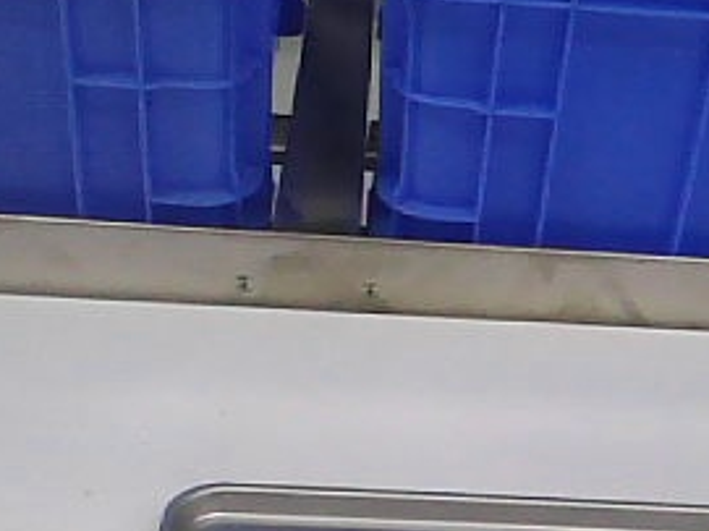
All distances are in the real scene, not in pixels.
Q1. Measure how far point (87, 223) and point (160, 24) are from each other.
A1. 9.7 cm.

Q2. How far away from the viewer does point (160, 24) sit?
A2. 53.2 cm.

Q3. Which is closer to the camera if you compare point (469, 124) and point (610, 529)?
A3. Point (610, 529).

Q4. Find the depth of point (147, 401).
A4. 50.9 cm.

